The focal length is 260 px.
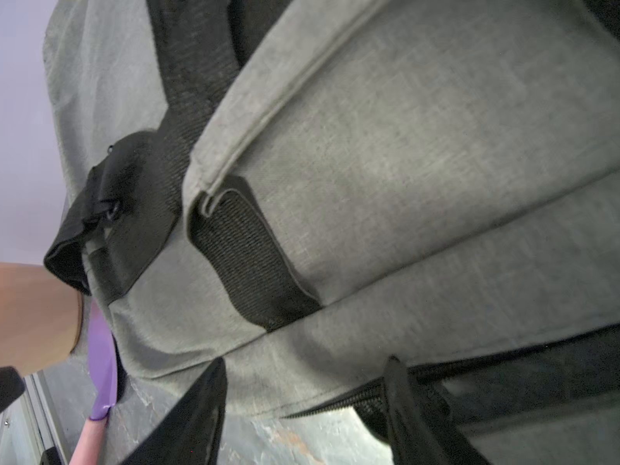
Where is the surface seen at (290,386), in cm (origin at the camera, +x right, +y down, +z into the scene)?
(-0.9, 6.0, 10.9)

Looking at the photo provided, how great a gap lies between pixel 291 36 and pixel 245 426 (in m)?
0.19

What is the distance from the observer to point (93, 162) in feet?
0.61

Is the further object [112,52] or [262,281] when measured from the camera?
[112,52]

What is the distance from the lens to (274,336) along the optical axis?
111 millimetres

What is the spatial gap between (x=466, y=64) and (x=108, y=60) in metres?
0.21

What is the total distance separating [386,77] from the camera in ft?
0.24

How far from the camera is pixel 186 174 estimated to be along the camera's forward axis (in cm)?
9.9

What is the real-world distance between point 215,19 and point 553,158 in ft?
0.34

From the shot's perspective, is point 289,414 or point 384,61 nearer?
point 384,61

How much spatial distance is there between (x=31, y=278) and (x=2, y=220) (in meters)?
0.20

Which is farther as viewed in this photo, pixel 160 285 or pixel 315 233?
pixel 160 285

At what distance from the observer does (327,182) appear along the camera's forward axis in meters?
0.09

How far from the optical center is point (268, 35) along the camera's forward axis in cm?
6.9

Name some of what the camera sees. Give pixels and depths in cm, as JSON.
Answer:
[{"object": "zipper", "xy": [331, 406], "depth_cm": 10.4}]

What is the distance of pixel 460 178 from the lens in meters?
0.07

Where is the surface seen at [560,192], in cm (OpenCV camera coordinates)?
(6.0, -0.9, 6.6)

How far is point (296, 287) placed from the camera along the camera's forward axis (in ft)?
0.33
